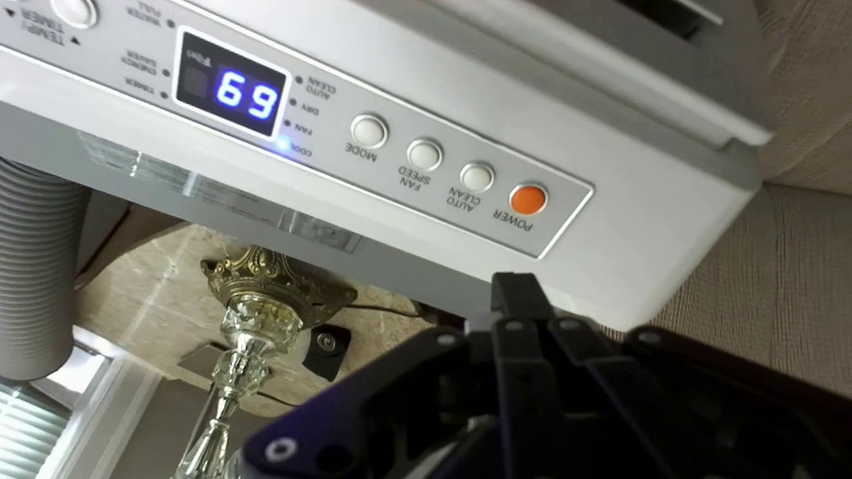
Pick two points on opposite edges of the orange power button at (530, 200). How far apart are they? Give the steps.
Actual size: about 1.7 cm
Opposite edges: (510, 200), (546, 200)
Apparent size = 546 - 510 = 36 px
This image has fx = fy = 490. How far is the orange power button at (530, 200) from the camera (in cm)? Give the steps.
Distance = focal length * actual size / apparent size = 490 * 1.7 / 36 = 23.1 cm
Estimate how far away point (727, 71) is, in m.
0.216
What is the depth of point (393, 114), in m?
0.202
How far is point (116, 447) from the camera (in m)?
1.075
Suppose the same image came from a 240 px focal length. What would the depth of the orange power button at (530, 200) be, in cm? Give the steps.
Distance = focal length * actual size / apparent size = 240 * 1.7 / 36 = 11.3 cm
